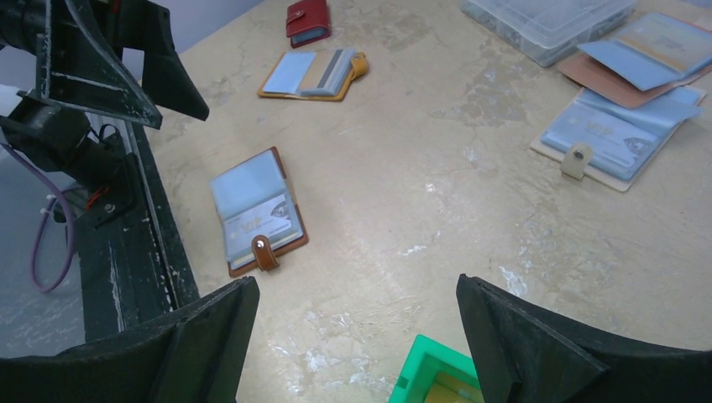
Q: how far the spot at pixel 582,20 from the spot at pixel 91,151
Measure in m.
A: 0.698 metres.
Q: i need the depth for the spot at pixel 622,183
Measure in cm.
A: 35.8 centimetres.
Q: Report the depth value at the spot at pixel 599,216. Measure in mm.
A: 351 millimetres.
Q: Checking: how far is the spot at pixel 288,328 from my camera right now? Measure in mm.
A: 381 millimetres.
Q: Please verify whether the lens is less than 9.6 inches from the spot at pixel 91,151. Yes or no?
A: No.
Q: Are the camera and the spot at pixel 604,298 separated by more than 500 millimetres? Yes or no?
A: No.
